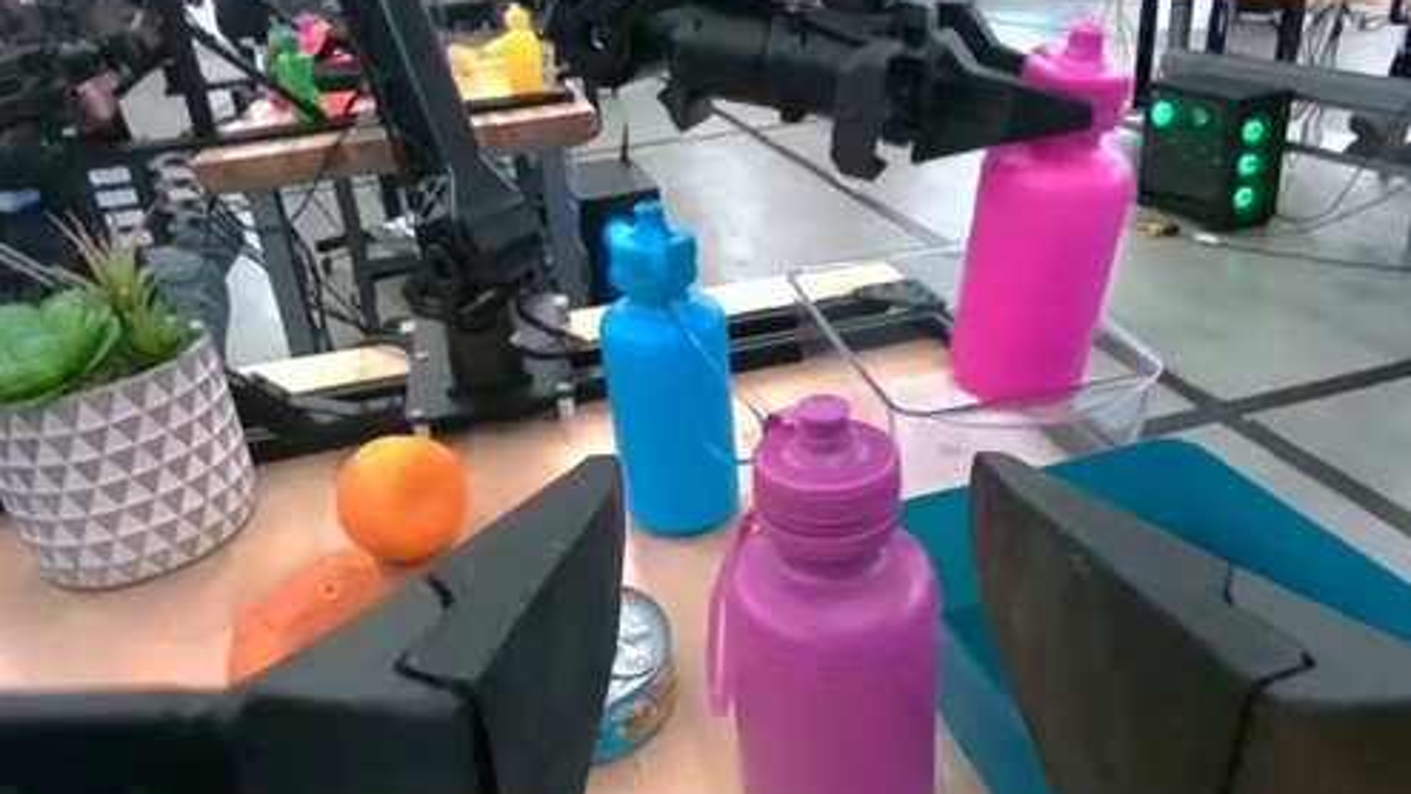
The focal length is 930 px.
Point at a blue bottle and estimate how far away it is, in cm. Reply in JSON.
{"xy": [664, 352], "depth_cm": 50.4}
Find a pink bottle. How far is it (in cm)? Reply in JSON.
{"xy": [1058, 187], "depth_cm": 43.9}
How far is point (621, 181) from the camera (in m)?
2.711
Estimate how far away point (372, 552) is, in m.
0.533
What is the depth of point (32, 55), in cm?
163.1
